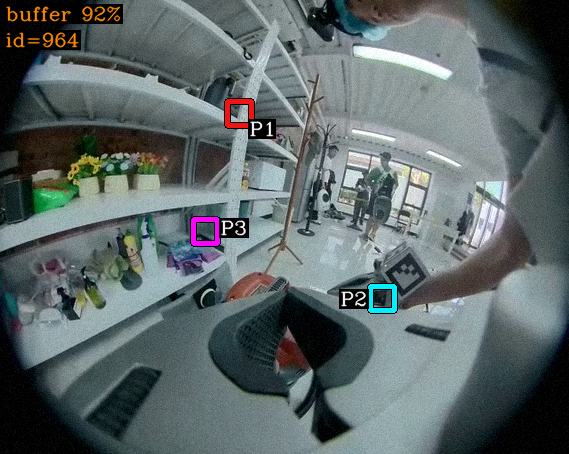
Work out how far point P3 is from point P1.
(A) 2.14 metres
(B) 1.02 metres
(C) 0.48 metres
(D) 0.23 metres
B
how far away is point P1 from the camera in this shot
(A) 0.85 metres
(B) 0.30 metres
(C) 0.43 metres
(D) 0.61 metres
D
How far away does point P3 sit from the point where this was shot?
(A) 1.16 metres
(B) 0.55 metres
A
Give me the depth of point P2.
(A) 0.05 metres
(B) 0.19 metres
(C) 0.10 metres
B
